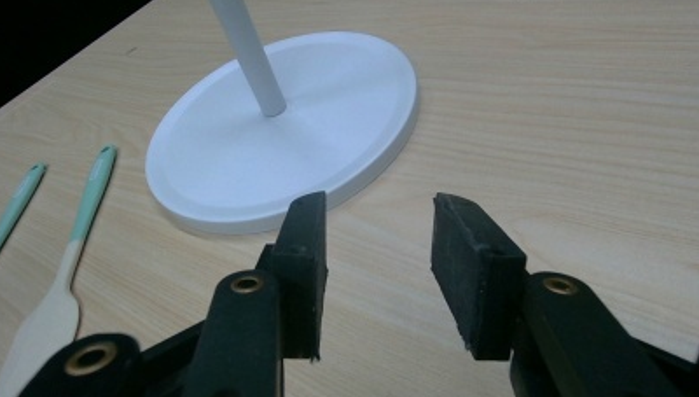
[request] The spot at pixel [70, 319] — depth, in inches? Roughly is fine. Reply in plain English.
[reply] Looking through the camera, the spot at pixel [70, 319] is about 9 inches away.
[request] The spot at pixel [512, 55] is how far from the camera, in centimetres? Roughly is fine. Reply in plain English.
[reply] The spot at pixel [512, 55] has a depth from the camera of 27 centimetres.
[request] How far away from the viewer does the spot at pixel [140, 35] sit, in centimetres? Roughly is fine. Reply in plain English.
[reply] The spot at pixel [140, 35] lies at roughly 49 centimetres from the camera.
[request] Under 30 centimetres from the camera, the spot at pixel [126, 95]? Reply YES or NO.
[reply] NO.
